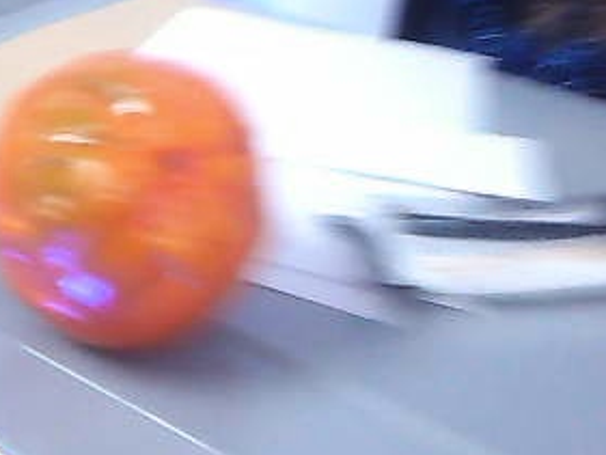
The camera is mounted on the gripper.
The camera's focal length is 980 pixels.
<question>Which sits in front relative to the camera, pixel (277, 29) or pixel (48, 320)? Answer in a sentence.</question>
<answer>It looks like pixel (48, 320) is nearer.</answer>
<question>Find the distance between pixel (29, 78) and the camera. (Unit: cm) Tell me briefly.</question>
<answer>About 39.9 cm from the camera.</answer>
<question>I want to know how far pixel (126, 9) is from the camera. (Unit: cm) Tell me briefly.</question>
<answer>Estimated at 48.2 cm.</answer>
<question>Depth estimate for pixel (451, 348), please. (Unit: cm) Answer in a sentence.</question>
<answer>I'd estimate 28.7 cm.</answer>
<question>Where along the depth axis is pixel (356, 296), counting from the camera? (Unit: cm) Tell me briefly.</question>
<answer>Somewhere near 30.0 cm.</answer>
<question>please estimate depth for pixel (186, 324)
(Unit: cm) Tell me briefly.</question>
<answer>Close to 24.8 cm.</answer>
